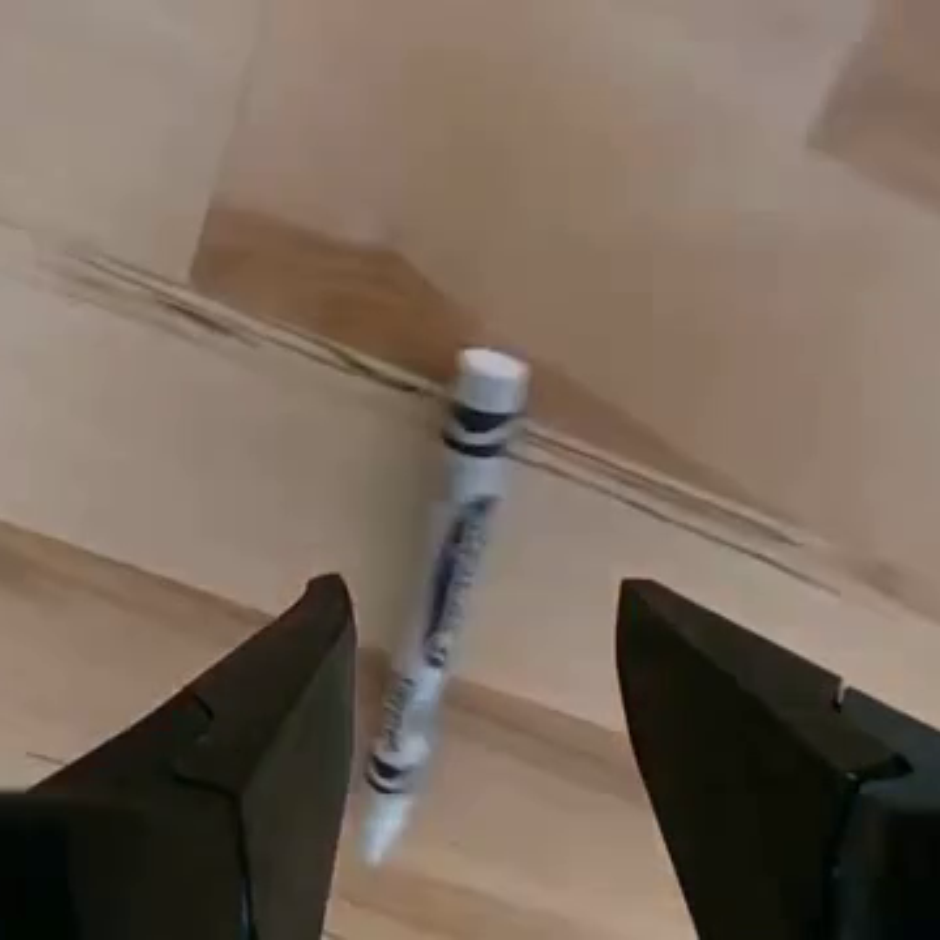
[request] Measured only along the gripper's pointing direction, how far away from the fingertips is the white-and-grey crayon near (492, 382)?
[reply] 1.4cm
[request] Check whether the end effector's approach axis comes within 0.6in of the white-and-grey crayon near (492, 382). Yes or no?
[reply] no
